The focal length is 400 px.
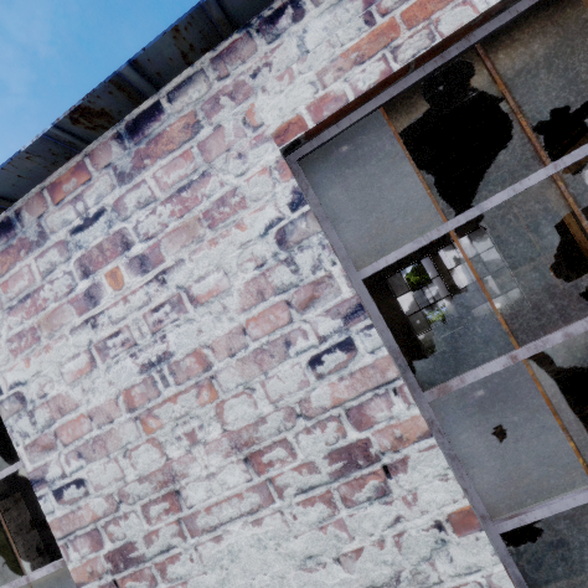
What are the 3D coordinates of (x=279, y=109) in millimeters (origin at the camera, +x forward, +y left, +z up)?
(2257, 75, 1006)

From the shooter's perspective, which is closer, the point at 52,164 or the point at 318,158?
the point at 52,164

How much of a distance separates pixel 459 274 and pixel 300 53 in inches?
890

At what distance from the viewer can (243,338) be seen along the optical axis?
229cm

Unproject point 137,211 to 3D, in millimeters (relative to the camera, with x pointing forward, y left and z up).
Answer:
(2491, 957, 496)

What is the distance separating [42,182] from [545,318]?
41.6ft

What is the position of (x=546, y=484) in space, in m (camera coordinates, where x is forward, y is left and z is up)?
(5.21, -3.47, -2.63)

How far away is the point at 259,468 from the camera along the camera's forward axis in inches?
88.3

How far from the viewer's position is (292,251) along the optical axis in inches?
87.4

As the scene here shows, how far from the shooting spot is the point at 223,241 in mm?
2333

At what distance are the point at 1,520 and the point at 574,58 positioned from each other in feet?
55.5

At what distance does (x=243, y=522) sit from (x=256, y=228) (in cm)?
171

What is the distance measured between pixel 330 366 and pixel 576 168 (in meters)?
9.58

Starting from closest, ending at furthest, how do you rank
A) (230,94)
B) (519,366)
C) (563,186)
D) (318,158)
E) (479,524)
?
1. (479,524)
2. (230,94)
3. (318,158)
4. (563,186)
5. (519,366)

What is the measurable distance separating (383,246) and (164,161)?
7.66 metres

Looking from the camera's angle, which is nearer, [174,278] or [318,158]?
[174,278]

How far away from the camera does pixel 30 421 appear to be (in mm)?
2690

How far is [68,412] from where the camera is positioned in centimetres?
261

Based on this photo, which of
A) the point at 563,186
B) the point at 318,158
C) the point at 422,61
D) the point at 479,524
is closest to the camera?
the point at 479,524

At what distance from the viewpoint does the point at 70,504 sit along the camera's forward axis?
259 centimetres

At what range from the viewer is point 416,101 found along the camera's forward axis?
3331 millimetres

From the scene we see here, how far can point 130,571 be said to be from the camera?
2.46 m
